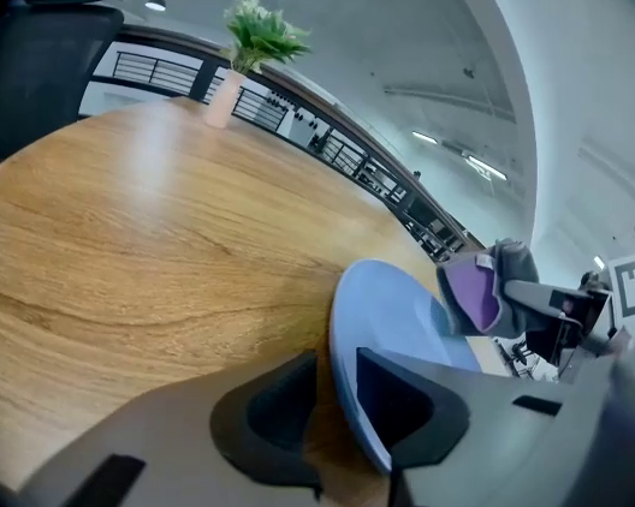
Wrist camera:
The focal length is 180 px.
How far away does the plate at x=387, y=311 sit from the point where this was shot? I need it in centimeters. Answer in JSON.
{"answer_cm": 17.2}

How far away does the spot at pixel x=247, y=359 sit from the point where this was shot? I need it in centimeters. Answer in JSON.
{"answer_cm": 9.4}

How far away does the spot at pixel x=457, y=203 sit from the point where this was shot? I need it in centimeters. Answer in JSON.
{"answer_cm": 409.5}

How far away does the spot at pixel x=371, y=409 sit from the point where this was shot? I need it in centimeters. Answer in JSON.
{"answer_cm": 7.2}

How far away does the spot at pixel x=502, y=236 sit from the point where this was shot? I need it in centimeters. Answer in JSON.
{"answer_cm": 318.7}

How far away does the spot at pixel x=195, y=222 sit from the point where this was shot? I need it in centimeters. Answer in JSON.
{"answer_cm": 14.3}

